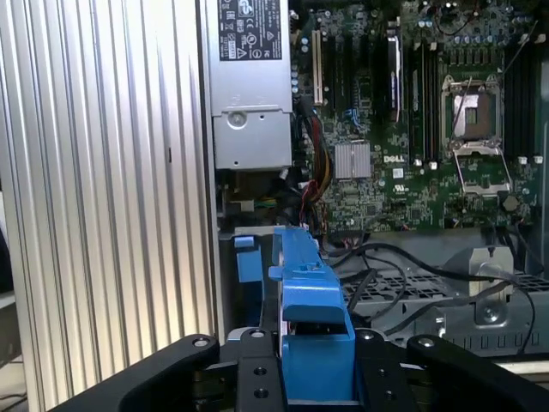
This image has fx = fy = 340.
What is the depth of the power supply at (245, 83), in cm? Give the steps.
True size ≈ 6.6 cm
Endpoints: (210, 85), (291, 82)
Apparent size = sqrt((291 - 210)^2 + (85 - 82)^2) = 81 px
Depth = focal length * true size / apparent size = 340 * 6.6 / 81 = 27.7 cm
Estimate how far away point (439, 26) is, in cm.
42.3
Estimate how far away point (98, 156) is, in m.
0.457
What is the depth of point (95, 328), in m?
0.467
